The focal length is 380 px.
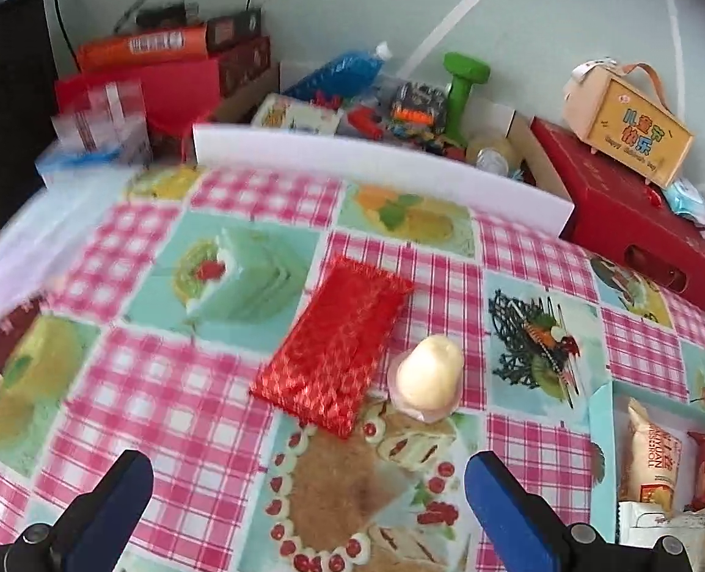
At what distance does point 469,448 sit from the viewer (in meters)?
0.195

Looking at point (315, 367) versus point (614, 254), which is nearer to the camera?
point (315, 367)

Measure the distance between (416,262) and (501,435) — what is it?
0.460 ft

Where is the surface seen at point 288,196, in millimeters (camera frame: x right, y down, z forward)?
(-53, -78, 314)

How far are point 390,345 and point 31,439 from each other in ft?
0.778

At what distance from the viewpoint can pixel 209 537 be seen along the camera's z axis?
141 mm

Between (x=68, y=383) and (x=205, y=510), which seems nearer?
(x=205, y=510)

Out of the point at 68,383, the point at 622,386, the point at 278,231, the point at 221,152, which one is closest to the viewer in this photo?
the point at 68,383

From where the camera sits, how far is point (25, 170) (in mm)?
402

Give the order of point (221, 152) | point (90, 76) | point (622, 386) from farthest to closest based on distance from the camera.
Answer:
point (90, 76)
point (221, 152)
point (622, 386)

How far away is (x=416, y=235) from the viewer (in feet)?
0.997

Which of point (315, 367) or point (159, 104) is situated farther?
point (159, 104)

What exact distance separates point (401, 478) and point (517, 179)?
44.8cm

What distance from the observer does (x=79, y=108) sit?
383 millimetres

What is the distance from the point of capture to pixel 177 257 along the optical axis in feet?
0.843

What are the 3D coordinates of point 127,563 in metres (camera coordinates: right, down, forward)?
(-0.108, 0.133, 0.121)

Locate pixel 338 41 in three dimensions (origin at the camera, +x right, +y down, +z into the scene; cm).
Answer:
(-0.8, -41.6, 53.4)

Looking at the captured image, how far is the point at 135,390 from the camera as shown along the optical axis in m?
0.186

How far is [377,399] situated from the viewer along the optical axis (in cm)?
20.9

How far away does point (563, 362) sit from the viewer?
0.820 ft

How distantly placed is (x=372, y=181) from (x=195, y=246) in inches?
7.23

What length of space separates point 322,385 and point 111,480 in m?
0.138

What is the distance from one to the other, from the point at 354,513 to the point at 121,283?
219 millimetres
